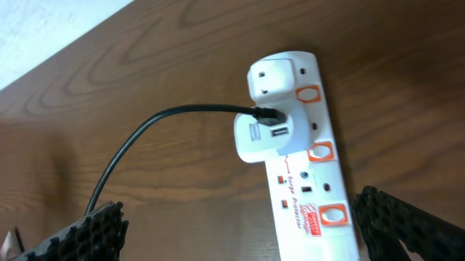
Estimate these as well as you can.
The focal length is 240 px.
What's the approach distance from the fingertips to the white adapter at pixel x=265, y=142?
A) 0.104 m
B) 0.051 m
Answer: A)
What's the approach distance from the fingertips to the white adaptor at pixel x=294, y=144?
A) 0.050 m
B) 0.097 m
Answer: B)
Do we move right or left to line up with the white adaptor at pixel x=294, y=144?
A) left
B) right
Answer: B)
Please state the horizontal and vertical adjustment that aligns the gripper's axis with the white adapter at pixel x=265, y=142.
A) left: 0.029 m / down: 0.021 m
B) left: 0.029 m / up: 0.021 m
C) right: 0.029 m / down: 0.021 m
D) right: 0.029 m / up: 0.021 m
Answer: C)
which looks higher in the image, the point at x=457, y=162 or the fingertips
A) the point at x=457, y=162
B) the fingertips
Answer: A)
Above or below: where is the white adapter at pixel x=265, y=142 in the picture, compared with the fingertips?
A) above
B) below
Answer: A)
